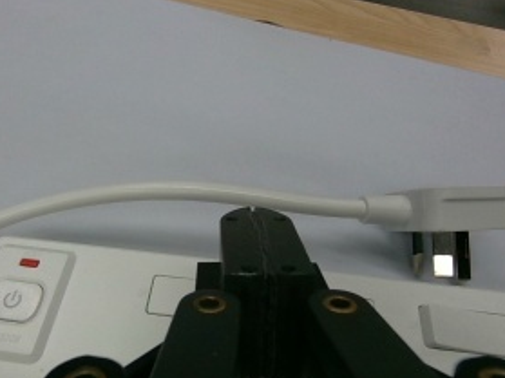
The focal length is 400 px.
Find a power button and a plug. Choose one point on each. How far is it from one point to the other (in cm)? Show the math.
Power button: at (11, 301), depth ≈ 12.8 cm
Plug: at (446, 210), depth ≈ 13.9 cm
Gap across the image ≈ 15.1 cm
Depth gap = 13.9 - 12.8 = 1.1 cm
Distance = √(gap across the image² + depth gap²) = √(15.1² + 1.1²) = 15.1 cm
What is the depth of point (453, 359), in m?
0.119
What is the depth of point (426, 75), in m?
0.235
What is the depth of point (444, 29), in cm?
30.1
